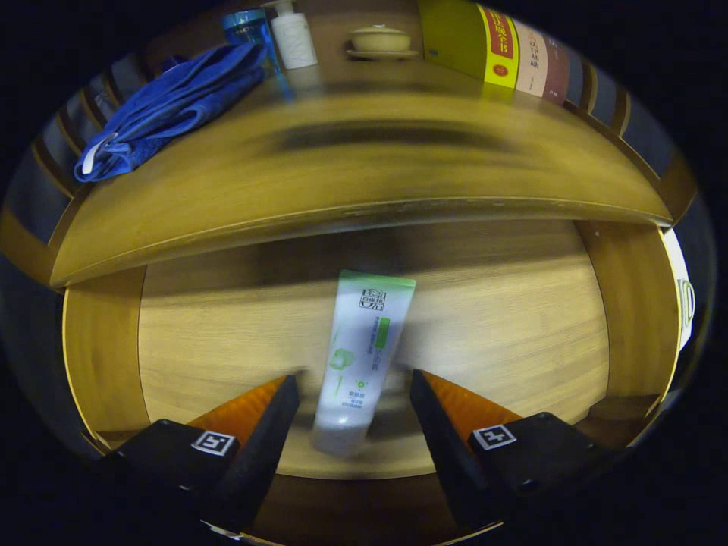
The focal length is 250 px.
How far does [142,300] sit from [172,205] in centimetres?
19.9

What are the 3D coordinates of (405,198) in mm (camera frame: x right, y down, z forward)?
(15, -31, 86)

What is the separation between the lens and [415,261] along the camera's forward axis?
0.20 metres

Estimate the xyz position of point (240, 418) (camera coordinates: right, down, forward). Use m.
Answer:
(-0.057, 0.078, 0.086)

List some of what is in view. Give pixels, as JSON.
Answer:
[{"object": "crumpled blue towel", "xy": [171, 106]}, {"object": "white pump bottle", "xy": [295, 36]}, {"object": "wooden drawer", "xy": [103, 356]}, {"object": "blue bottle", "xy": [247, 30]}, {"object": "saucer", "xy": [382, 54]}]

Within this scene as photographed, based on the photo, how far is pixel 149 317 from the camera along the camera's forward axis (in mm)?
191

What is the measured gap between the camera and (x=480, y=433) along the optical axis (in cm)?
6.7

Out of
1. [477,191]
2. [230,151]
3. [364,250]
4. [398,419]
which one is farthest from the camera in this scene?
[364,250]

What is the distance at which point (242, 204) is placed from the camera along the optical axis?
0.09 metres

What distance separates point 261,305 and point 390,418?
15.0 centimetres

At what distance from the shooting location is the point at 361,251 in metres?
0.21

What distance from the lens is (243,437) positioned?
0.07 metres

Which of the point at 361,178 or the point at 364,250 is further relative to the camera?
the point at 364,250

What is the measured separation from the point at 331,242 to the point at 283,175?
0.391ft

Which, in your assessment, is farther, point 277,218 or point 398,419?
point 398,419

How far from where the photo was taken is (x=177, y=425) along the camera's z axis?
6.0 cm

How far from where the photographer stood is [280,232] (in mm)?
91

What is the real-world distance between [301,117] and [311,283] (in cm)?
14.3
